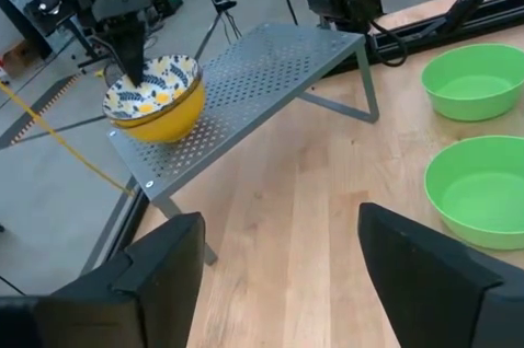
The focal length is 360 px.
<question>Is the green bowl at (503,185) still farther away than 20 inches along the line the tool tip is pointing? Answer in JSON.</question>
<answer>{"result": false}</answer>
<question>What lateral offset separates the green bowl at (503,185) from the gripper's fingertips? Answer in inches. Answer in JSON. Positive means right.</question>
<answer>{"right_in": 10}</answer>
